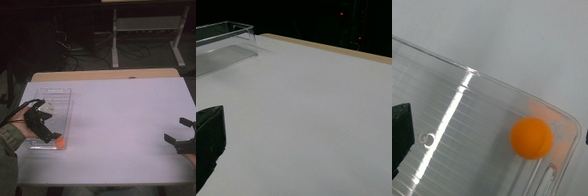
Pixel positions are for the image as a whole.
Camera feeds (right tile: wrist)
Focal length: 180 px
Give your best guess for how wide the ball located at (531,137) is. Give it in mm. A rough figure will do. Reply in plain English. My estimate is 39 mm.
